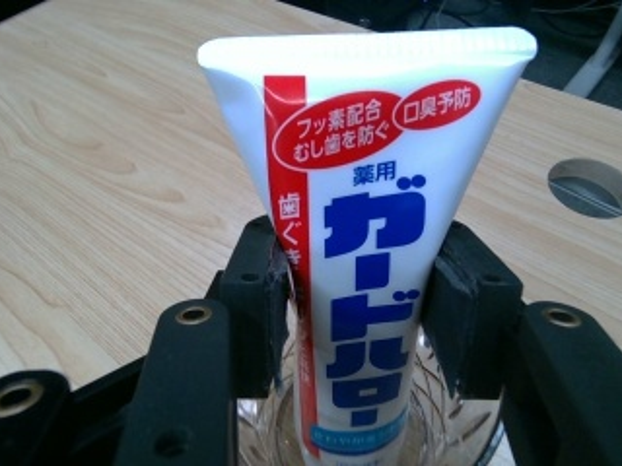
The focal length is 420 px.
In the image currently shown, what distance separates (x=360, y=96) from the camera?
6.5 centimetres

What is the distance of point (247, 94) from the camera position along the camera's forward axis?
0.222ft

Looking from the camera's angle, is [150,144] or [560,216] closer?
[560,216]

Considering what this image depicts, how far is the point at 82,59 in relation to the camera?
15.01 inches

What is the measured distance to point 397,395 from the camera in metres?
0.103

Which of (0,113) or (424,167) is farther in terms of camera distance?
(0,113)

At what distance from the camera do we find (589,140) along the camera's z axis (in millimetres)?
277

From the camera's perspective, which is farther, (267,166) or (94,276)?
(94,276)

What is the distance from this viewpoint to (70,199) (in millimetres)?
280

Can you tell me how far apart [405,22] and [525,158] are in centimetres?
146.7

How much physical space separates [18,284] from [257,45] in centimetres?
24.6

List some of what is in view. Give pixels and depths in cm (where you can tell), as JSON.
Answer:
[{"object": "toothpaste tube", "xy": [364, 224], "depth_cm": 7.8}, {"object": "clear glass", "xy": [432, 420]}]

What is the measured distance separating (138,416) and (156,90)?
0.341m

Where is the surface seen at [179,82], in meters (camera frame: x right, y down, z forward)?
(-0.108, -0.124, 0.349)

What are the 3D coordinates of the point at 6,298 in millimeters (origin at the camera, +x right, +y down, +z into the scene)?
(-172, 37, 240)

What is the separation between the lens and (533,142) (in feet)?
0.918

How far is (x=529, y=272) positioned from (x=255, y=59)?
20.7cm

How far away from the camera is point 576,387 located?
0.054 m
